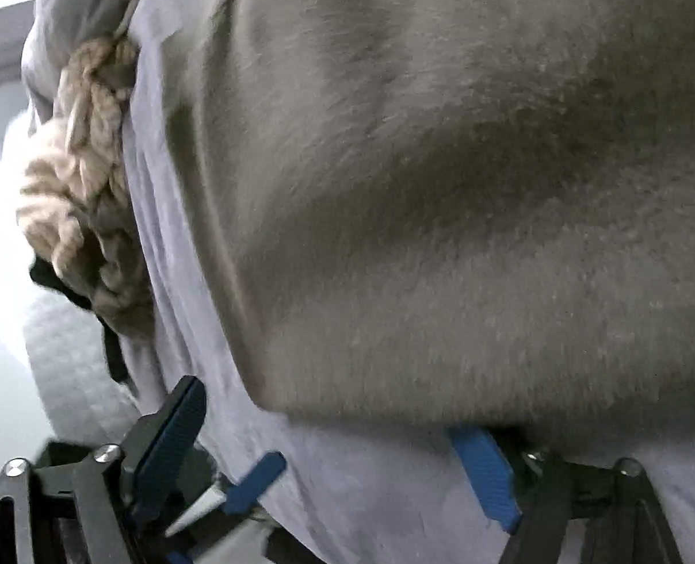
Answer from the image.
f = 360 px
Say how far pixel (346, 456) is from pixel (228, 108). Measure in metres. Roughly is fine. 0.19
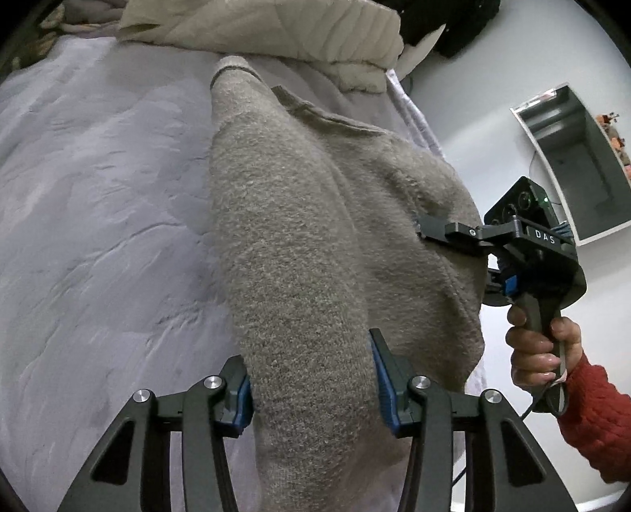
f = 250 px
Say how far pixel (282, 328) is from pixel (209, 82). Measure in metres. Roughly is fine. 0.30
